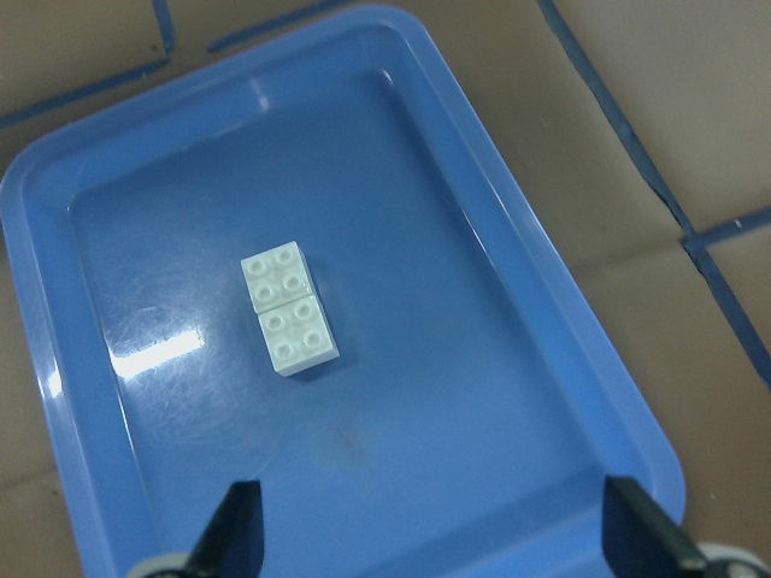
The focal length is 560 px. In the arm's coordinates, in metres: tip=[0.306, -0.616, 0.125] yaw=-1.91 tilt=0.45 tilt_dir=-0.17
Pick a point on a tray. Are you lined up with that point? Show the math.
Tray: at (451, 448)
Spot straight below the gripper: (435, 492)
Offset right in the picture ≈ 0.008 m
Offset up in the picture ≈ 0.021 m
Picture right, in the arm's axes = (cos(yaw), sin(yaw)) = (cos(-1.91), sin(-1.91)) = (-0.333, -0.943)
Picture up, in the arm's axes = (-sin(yaw), cos(yaw)) = (0.943, -0.333)
Move = offset right · picture right + offset up · picture up = 0.008 · (-0.333, -0.943) + 0.021 · (0.943, -0.333) = (0.017, -0.015) m
Target = tip + move = (0.306, -0.616) + (0.017, -0.015) = (0.323, -0.631) m
Distance to move = √(0.017² + (-0.015)²) = 0.023 m
Lined up (within 0.02 m)? 0.023 ≥ 0.02, so no
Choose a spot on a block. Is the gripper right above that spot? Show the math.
Block: at (295, 330)
Spot straight below the gripper: (435, 492)
Offset right in the picture ≈ -0.067 m
Offset up in the picture ≈ 0.079 m
Picture right, in the arm's axes = (cos(yaw), sin(yaw)) = (cos(-1.91), sin(-1.91)) = (-0.333, -0.943)
Picture up, in the arm's axes = (-sin(yaw), cos(yaw)) = (0.943, -0.333)
Move = offset right · picture right + offset up · picture up = -0.067 · (-0.333, -0.943) + 0.079 · (0.943, -0.333) = (0.097, 0.037) m
Target = tip + move = (0.306, -0.616) + (0.097, 0.037) = (0.403, -0.579) m
Distance to move = √(0.097² + 0.037²) = 0.104 m
Lined up (within 0.02 m)? 0.104 ≥ 0.02, so no
